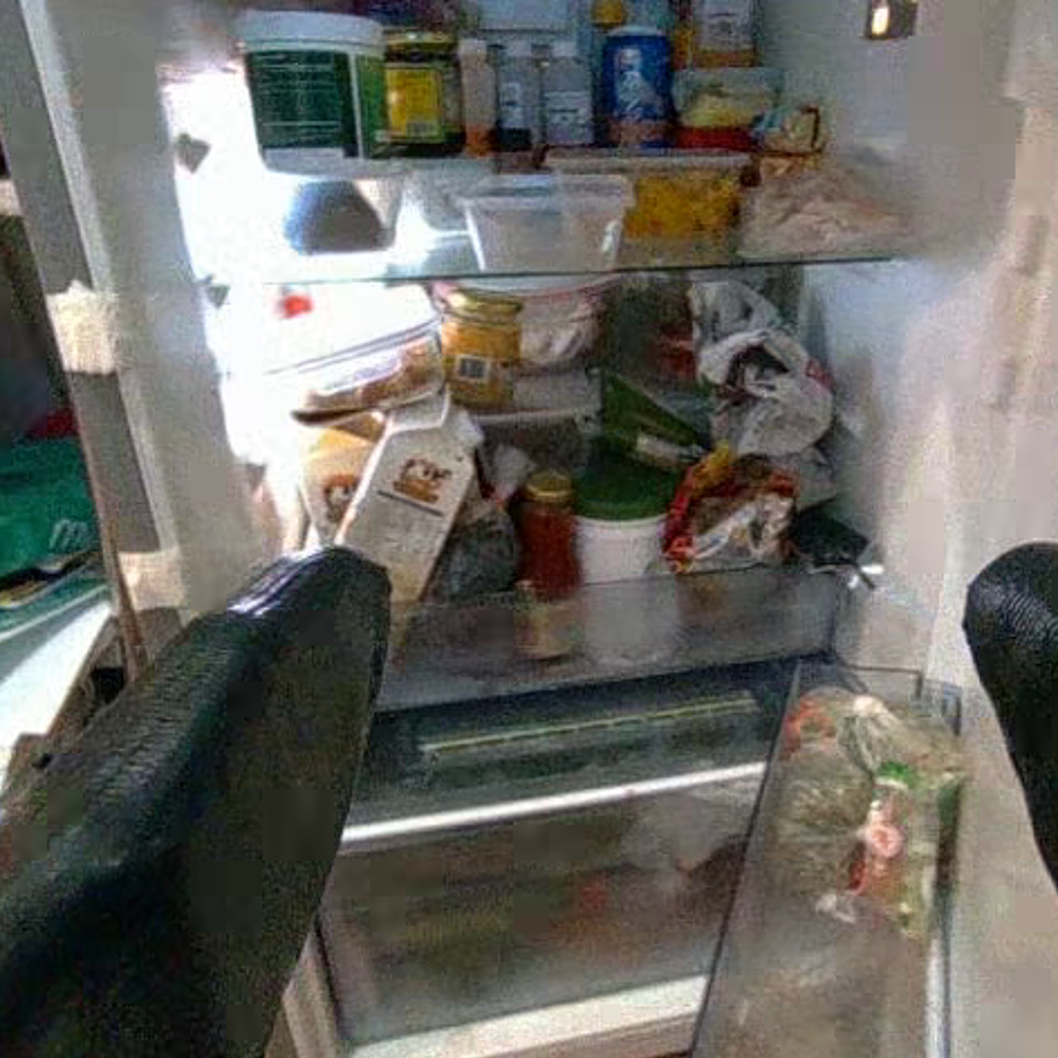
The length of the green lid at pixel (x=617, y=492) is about 7.3 centimeters.
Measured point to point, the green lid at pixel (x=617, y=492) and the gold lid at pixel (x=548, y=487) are 5.8 centimeters apart.
